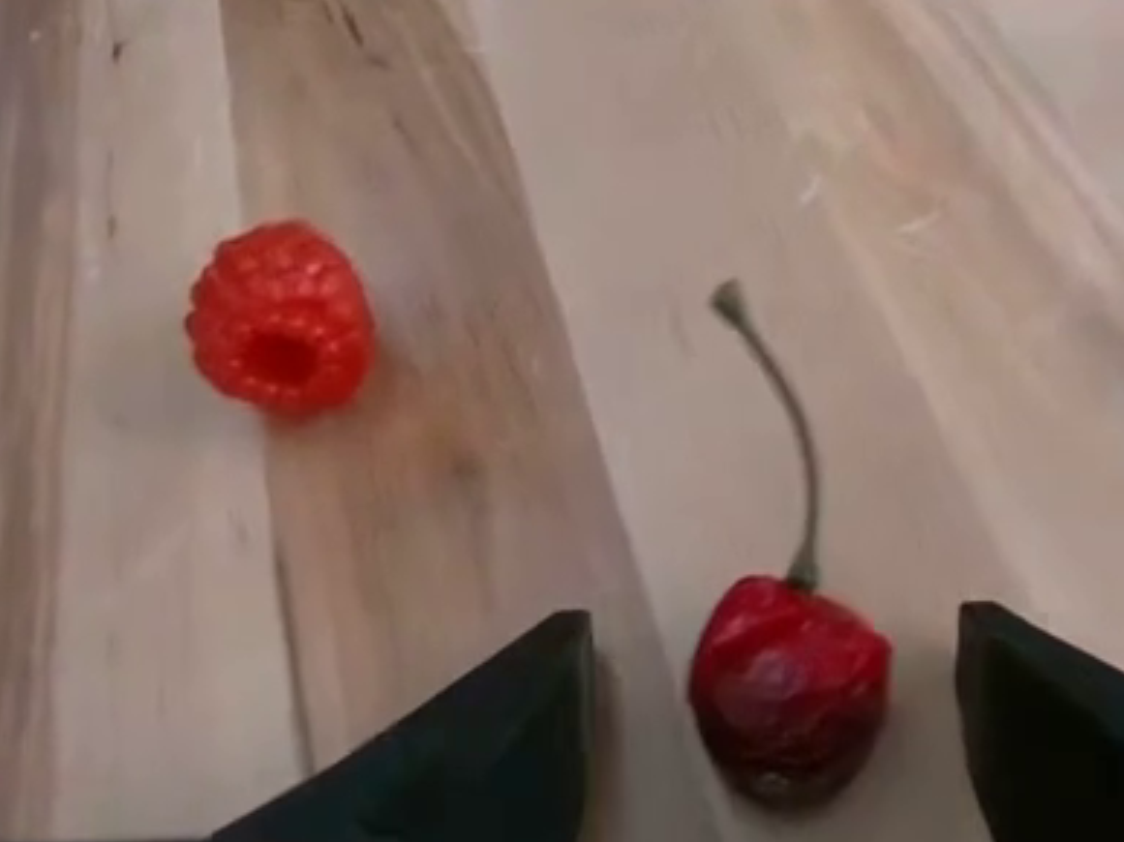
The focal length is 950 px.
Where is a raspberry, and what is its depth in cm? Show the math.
Location: (283, 317)
Edges: (250, 227), (308, 416)
Size in the image = √((308 − 250)² + (416 − 227)²) = 198 px
True size ≈ 2.5 cm
Distance from the camera = focal length × true size ÷ size in the image = 950 × 2.5 ÷ 198 = 12.0 cm
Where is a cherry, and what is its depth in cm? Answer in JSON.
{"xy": [785, 683], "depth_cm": 9.6}
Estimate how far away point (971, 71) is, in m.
0.157
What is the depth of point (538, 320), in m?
0.136
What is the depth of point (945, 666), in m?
0.110
